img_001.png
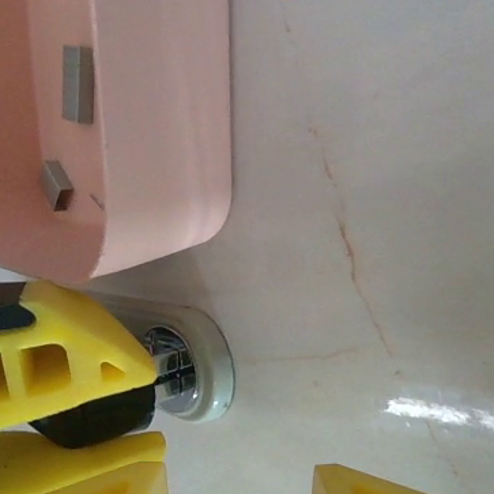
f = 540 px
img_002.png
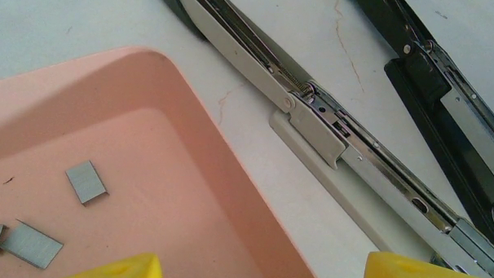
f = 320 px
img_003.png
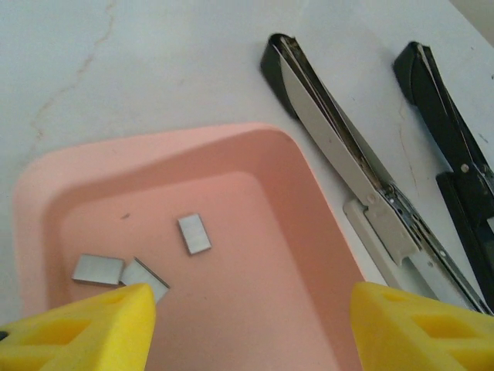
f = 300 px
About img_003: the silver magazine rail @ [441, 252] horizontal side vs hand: Right.
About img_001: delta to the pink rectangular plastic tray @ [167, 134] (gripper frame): 0.017 m to the left, 0.050 m up and 0.057 m forward.
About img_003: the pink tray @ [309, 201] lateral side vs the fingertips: Right.
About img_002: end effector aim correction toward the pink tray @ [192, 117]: 0.034 m to the left and 0.017 m up.
